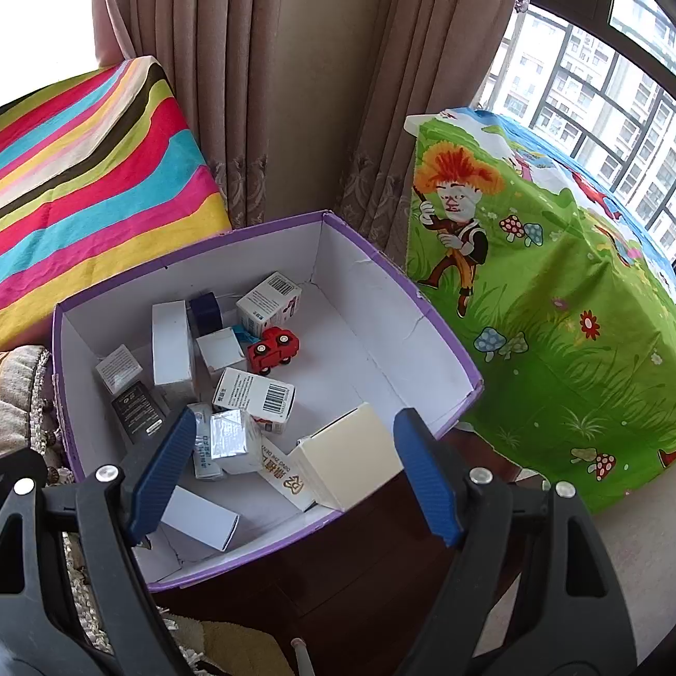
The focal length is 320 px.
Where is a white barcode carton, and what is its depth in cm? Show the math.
Pixel: (271, 303)
Edges: (244, 325), (296, 285)
Apparent size = √((296 − 244)² + (325 − 285)²) = 66 px
Real size ≈ 7.3 cm
Distance from the camera = focal length × real size ÷ apparent size = 320 × 7.3 ÷ 66 = 35.4 cm
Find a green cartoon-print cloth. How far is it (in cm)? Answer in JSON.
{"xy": [560, 299], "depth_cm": 31.1}
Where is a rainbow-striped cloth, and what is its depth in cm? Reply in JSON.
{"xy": [87, 177], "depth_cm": 35.6}
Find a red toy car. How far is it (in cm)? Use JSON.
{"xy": [277, 346], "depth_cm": 32.0}
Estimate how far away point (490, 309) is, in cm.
39.5
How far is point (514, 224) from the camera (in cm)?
32.5
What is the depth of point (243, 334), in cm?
33.8
